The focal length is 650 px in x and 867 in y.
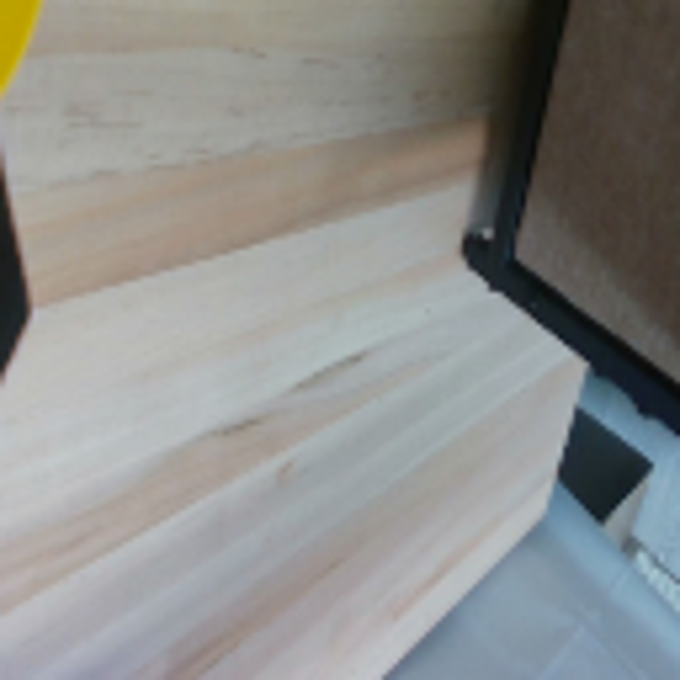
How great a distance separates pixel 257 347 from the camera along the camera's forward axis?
0.354 m

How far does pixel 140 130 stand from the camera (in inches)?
10.27

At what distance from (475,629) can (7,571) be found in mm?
540

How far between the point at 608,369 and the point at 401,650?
13.31 inches

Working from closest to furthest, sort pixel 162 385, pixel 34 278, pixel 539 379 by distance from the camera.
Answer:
pixel 34 278, pixel 162 385, pixel 539 379

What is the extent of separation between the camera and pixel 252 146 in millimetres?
304

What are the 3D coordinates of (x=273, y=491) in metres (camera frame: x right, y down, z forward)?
(-0.042, 0.071, 0.408)

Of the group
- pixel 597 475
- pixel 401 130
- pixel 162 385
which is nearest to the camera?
pixel 162 385

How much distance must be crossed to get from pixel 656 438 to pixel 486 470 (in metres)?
0.837

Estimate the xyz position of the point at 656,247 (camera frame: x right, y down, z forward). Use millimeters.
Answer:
(180, -39, 378)

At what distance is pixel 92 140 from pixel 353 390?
22.8 centimetres

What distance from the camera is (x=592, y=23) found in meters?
0.386

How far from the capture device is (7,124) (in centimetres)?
22.5

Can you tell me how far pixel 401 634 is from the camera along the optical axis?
635 mm

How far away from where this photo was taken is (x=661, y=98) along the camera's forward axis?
0.364 meters

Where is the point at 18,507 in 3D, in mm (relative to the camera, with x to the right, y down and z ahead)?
(-136, 53, 279)

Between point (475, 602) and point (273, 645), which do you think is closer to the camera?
point (273, 645)

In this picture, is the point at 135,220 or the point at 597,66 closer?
the point at 135,220

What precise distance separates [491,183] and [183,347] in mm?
258

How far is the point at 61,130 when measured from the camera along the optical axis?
0.782 feet

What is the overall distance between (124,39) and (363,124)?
0.144m

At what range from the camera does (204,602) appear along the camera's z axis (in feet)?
1.297
